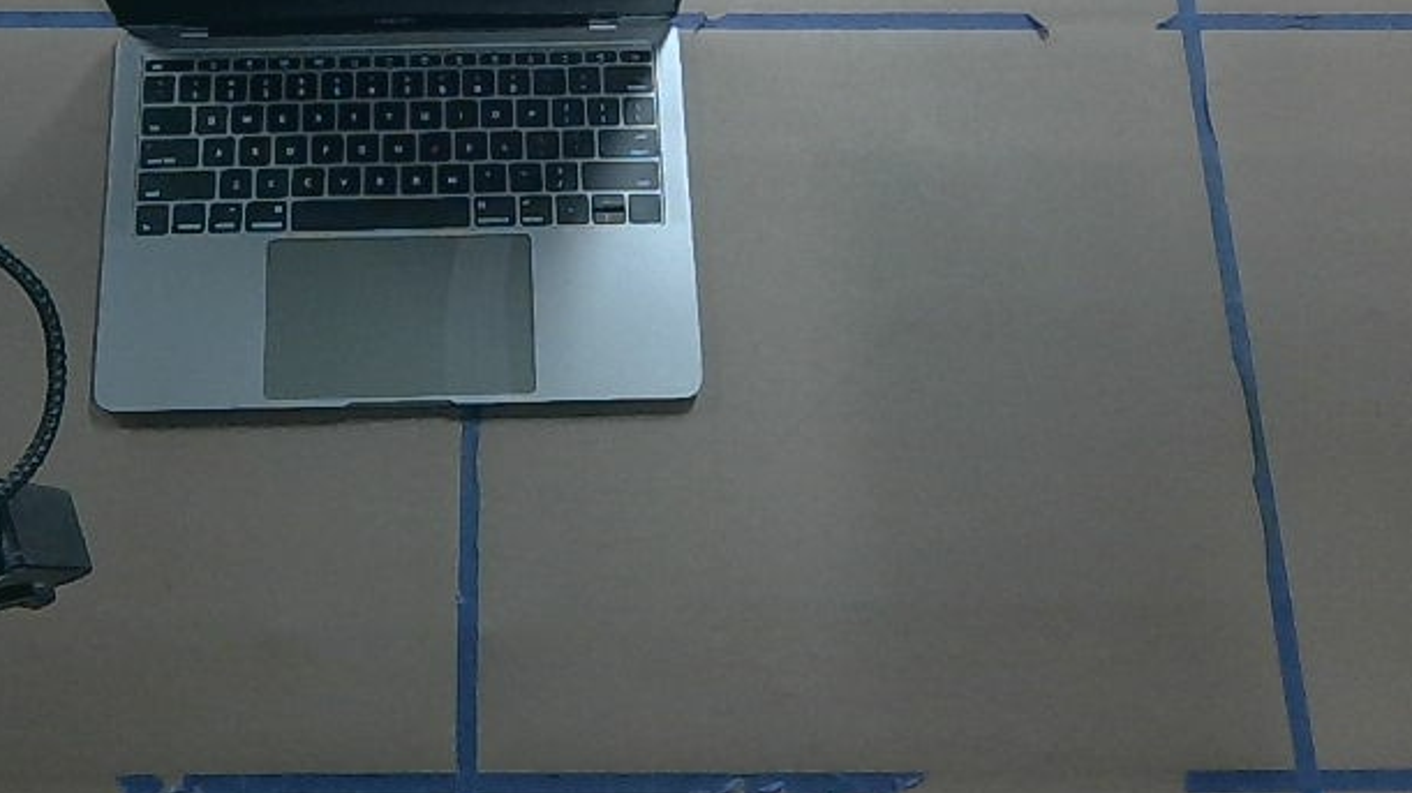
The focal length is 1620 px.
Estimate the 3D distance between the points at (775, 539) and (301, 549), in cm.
23.3
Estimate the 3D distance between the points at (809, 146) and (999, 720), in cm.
30.3
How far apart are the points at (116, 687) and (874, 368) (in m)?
0.406
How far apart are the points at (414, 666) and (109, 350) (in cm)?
22.0
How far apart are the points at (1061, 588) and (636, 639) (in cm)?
21.0
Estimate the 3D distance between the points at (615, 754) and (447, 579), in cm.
11.5
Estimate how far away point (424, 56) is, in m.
0.883
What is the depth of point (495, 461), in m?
0.810
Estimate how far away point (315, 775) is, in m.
0.759
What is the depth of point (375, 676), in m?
0.771
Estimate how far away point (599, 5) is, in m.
0.891
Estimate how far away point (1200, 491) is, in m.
0.809
